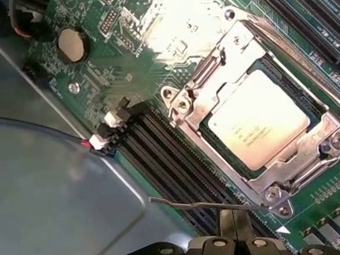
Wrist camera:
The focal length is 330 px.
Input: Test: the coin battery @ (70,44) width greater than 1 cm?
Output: Yes
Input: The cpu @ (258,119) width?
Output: About 4 cm
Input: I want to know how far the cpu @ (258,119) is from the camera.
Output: About 17 cm
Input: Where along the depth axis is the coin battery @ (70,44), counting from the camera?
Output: About 20 cm
